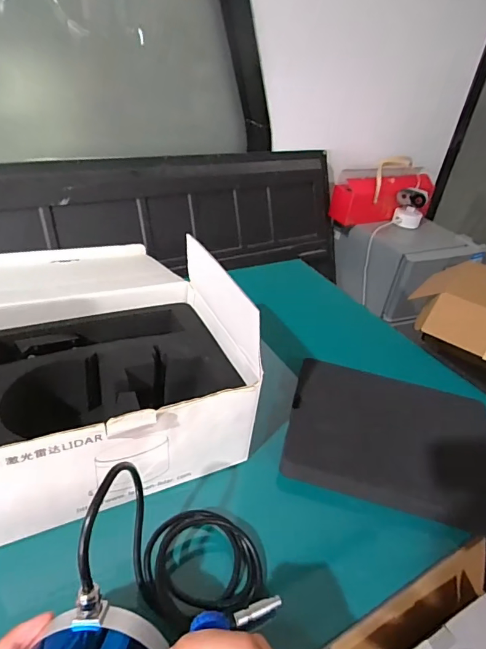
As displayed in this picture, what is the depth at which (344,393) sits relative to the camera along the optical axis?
1.837ft

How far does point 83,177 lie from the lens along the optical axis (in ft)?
3.005

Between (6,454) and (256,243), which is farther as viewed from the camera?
(256,243)

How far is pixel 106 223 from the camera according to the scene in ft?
3.162

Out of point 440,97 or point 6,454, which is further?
point 440,97

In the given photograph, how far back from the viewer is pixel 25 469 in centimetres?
34.3

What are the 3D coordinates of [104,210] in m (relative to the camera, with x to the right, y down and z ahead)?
(-0.315, -0.259, 0.960)

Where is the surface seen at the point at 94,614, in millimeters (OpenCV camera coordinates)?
(-91, 178, 261)

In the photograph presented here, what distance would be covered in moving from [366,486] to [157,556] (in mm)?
248

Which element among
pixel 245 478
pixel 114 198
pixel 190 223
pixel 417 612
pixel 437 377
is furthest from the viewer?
pixel 190 223

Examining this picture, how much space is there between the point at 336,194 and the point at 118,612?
1.242m

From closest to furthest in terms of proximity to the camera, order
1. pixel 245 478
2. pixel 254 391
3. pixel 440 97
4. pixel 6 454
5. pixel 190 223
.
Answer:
pixel 6 454 < pixel 254 391 < pixel 245 478 < pixel 190 223 < pixel 440 97

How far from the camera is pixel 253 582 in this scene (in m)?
0.379

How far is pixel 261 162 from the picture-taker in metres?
1.202

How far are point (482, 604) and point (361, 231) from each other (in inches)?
37.58

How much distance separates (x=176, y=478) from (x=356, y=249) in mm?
1039

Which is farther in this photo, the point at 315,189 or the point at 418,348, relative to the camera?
the point at 315,189

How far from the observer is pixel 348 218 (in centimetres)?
128.5

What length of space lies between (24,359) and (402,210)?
118.8cm

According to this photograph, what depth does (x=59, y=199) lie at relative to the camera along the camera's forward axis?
2.983ft

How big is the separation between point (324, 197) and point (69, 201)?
764 millimetres

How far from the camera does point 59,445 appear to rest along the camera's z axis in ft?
1.124

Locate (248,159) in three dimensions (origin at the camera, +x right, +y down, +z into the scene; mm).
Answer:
(16, -462, 1188)
